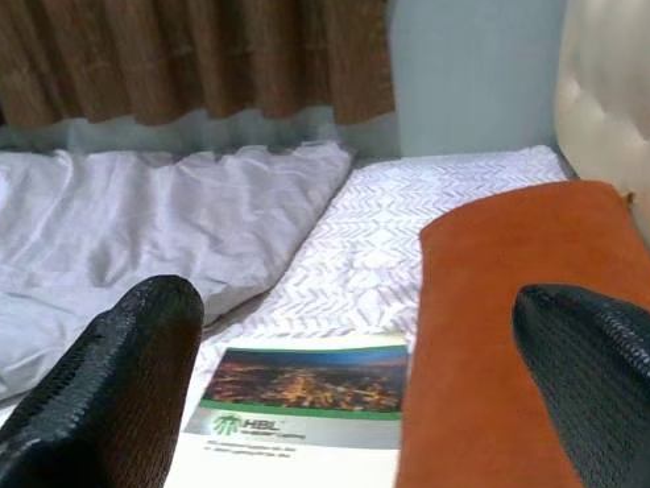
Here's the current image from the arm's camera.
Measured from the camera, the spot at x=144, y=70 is 106.4 cm away.
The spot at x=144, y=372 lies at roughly 7.2 cm from the camera.
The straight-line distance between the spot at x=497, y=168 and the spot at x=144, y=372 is 102.3 cm.
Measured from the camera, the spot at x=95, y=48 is 118.4 cm away.
